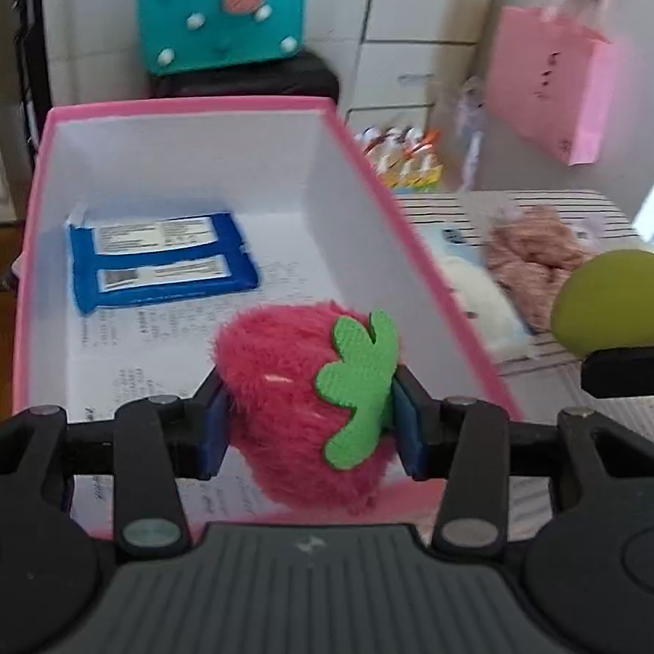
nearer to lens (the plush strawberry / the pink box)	the plush strawberry
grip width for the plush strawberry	3.9 cm
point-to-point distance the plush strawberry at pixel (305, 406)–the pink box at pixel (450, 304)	15.4 cm
